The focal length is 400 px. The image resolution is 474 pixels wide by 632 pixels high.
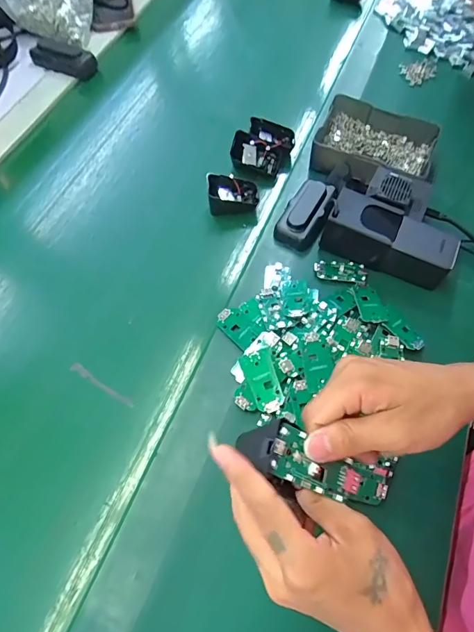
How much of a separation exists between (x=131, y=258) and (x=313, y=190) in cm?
28.3

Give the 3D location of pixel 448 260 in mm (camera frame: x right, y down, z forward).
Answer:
(246, -64, 451)

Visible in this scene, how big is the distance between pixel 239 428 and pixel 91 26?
769 mm

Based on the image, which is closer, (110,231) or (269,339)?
(269,339)

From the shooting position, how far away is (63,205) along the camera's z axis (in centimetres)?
59.7

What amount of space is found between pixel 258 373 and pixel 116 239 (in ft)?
1.048

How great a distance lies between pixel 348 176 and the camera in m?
0.543

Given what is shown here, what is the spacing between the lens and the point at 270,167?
605 millimetres

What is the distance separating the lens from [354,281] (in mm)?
490

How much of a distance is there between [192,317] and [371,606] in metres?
0.524

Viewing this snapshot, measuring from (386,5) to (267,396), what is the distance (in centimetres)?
81.8

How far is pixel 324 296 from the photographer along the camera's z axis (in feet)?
1.558

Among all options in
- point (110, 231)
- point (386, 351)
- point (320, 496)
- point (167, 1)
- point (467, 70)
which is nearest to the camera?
point (320, 496)

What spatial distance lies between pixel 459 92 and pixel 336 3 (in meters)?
0.306

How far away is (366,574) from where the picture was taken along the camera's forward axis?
0.711 ft

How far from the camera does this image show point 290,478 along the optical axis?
240 mm

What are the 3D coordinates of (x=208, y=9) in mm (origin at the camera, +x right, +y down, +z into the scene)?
(-50, -614, 864)

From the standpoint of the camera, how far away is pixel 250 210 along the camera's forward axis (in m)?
0.549

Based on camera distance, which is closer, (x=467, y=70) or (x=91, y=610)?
(x=91, y=610)

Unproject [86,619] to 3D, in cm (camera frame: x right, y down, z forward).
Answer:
(-12.6, 25.8, 34.2)

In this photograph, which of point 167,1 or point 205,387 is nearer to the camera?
point 205,387

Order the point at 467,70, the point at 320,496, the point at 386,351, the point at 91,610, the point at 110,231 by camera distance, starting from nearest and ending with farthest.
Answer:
the point at 320,496 < the point at 91,610 < the point at 386,351 < the point at 110,231 < the point at 467,70

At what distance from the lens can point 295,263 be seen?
1.692 feet
